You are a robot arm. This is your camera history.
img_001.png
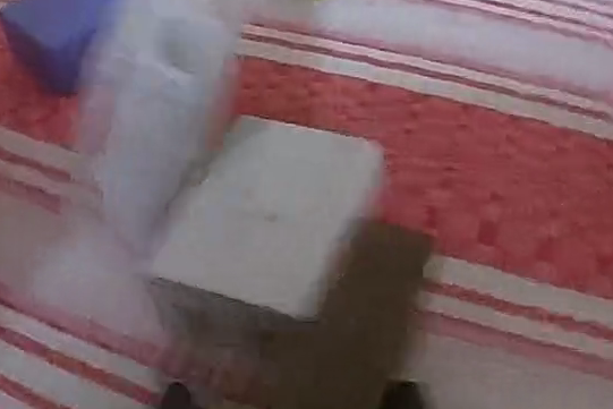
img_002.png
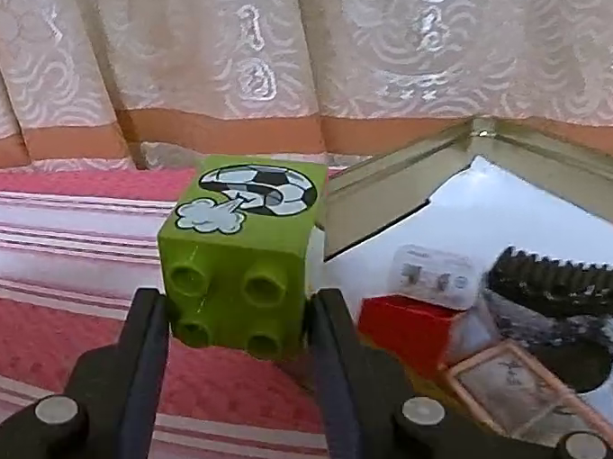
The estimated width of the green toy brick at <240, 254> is 31 millimeters.
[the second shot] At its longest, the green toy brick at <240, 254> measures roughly 47 millimeters.
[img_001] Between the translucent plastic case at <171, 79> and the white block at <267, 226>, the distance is 33 millimeters.
